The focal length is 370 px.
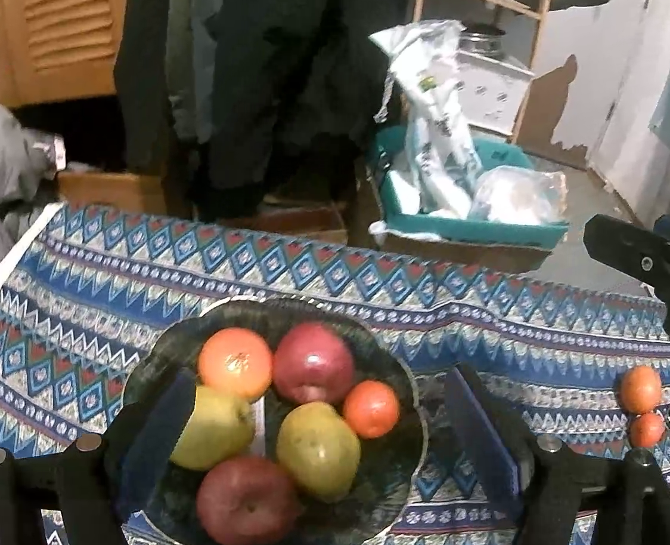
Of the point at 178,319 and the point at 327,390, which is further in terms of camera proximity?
the point at 178,319

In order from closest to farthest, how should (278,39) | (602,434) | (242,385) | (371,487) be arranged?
(371,487)
(242,385)
(602,434)
(278,39)

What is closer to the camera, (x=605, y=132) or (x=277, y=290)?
(x=277, y=290)

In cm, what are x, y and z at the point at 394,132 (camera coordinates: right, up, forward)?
(11.5, 26.7, 65.9)

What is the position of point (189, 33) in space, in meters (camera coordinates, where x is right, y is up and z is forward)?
(-0.210, 0.352, 0.423)

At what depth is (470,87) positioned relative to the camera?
668 mm

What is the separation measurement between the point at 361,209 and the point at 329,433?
51.0 centimetres

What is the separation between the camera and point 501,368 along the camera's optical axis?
13.22 inches

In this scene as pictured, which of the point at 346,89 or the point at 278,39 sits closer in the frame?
the point at 278,39

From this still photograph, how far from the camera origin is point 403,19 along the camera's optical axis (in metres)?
0.59

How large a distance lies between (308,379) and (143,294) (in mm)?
217

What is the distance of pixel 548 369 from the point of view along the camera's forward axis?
0.36 meters

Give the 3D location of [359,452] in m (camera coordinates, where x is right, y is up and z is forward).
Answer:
(0.019, -0.134, 0.249)

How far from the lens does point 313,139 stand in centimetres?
62.5

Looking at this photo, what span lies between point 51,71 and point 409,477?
2.951 feet

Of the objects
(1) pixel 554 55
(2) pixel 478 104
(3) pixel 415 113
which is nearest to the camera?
(3) pixel 415 113

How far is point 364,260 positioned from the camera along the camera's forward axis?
0.42 m

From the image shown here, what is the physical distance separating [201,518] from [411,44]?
599mm

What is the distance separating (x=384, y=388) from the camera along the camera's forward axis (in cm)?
28.1

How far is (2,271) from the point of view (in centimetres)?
31.1

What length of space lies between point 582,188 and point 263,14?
169.1 centimetres

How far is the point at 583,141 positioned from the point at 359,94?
1.64m

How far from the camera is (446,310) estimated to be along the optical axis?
0.37m
